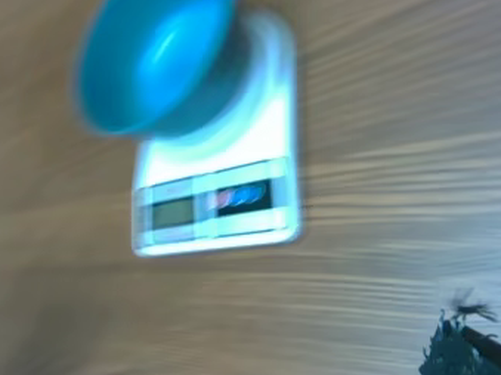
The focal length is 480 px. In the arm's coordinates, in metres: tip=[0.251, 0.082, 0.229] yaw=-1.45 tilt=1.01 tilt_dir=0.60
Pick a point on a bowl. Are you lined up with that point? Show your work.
Bowl: at (164, 52)
Where the gripper would land if it went straight down: (448, 369)
Offset right in the picture ≈ -0.189 m
Offset up in the picture ≈ 0.279 m
Picture right, in the arm's axes = (cos(yaw), sin(yaw)) = (cos(-1.45), sin(-1.45)) = (0.121, -0.993)
Picture up, in the arm's axes = (-sin(yaw), cos(yaw)) = (0.993, 0.121)
Move = offset right · picture right + offset up · picture up = -0.189 · (0.121, -0.993) + 0.279 · (0.993, 0.121) = (0.254, 0.221) m
New position = tip + move = (0.251, 0.082) + (0.254, 0.221) = (0.505, 0.303) m
Length of the move = √(0.254² + 0.221²) = 0.337 m
Lined up (within 0.02 m)? 0.337 ≥ 0.02, so no
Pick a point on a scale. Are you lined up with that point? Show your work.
Scale: at (217, 198)
Where the gripper would land if it went straight down: (448, 369)
Offset right in the picture ≈ -0.145 m
Offset up in the picture ≈ 0.129 m
Picture right, in the arm's axes = (cos(yaw), sin(yaw)) = (cos(-1.45), sin(-1.45)) = (0.121, -0.993)
Picture up, in the arm's axes = (-sin(yaw), cos(yaw)) = (0.993, 0.121)
Move = offset right · picture right + offset up · picture up = -0.145 · (0.121, -0.993) + 0.129 · (0.993, 0.121) = (0.111, 0.160) m
New position = tip + move = (0.251, 0.082) + (0.111, 0.160) = (0.362, 0.242) m
Length of the move = √(0.111² + 0.160²) = 0.195 m
Lined up (within 0.02 m)? 0.195 ≥ 0.02, so no
